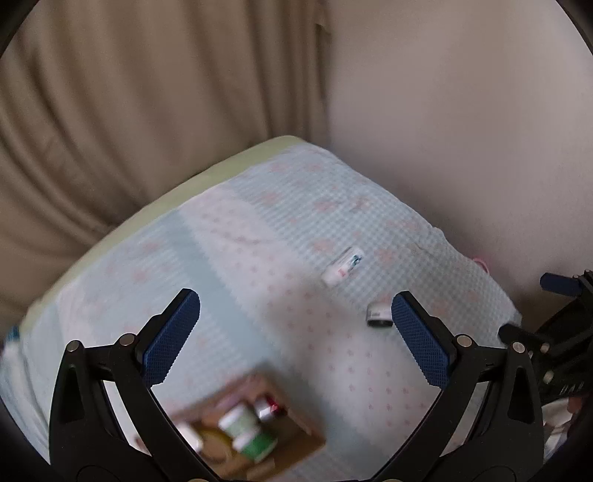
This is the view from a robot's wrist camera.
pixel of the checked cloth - (x=259, y=260)
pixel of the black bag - no black bag visible
